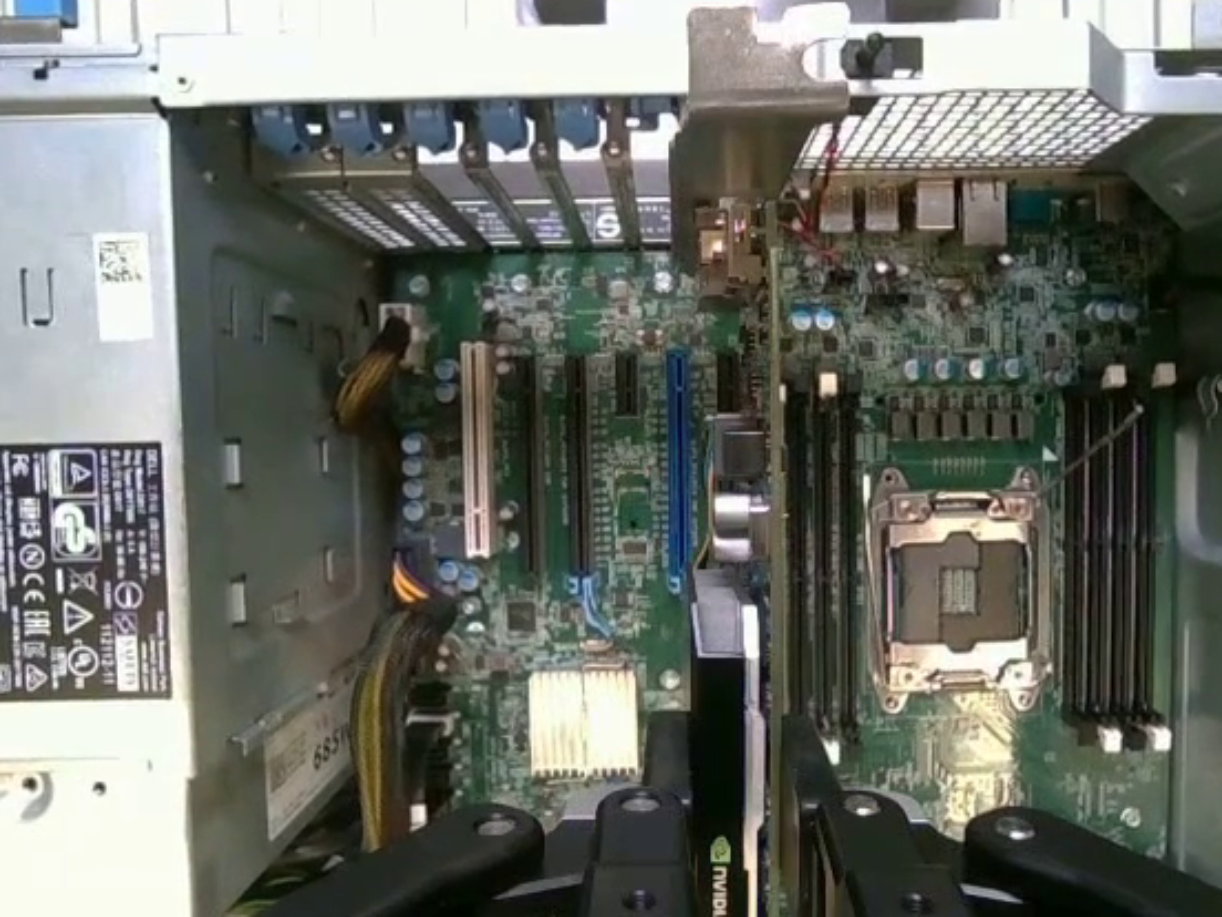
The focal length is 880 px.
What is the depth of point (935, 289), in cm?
35.4
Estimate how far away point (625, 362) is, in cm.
35.4
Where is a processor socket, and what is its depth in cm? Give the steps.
Location: (961, 561)
Edge pixels: (958, 493), (961, 690)
Apparent size = sqrt((961 - 958)^2 + (690 - 493)^2) = 197 px
Real size ≈ 8.2 cm
Distance from the camera = focal length * real size / apparent size = 880 * 8.2 / 197 = 36.6 cm
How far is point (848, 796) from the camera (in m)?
0.120
